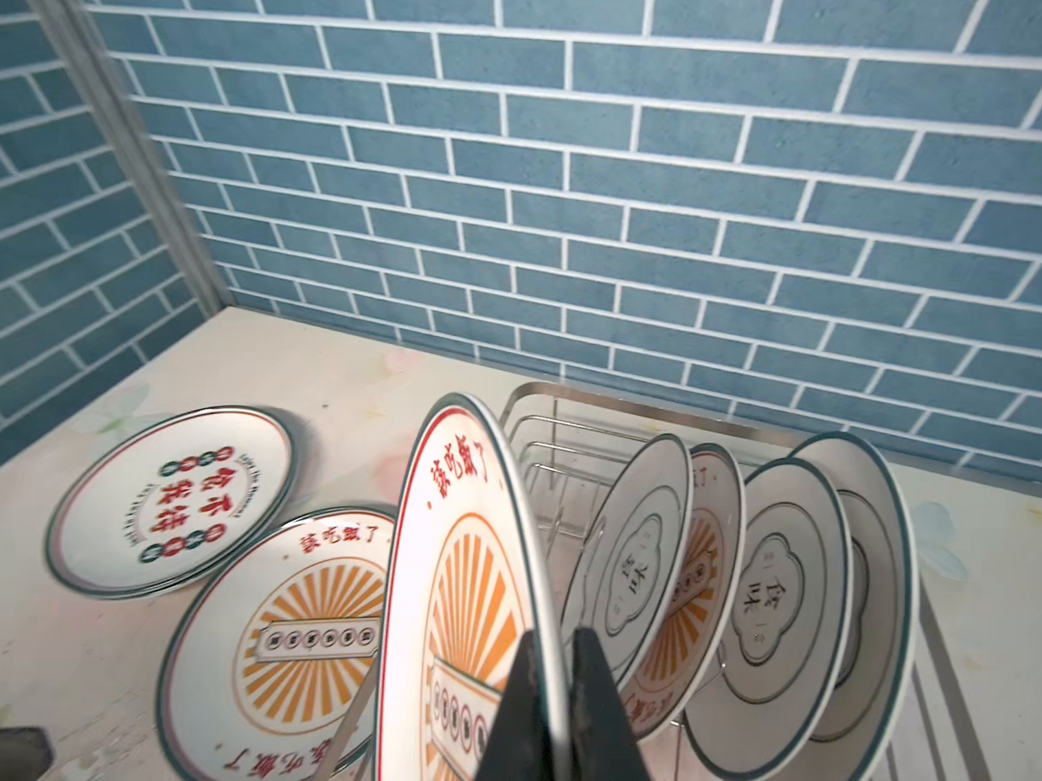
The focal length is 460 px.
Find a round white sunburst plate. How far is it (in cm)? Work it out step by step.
Location: (279, 633)
Edges: (195, 601), (359, 684)
Apparent span = √((359 - 195)² + (684 - 601)²) = 184 px
Real span ≈ 15.3 cm
Depth = focal length · real span / apparent span = 460 · 15.3 / 184 = 38.2 cm
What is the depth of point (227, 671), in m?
0.356
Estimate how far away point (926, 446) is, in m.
0.522
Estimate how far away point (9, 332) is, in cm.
52.3
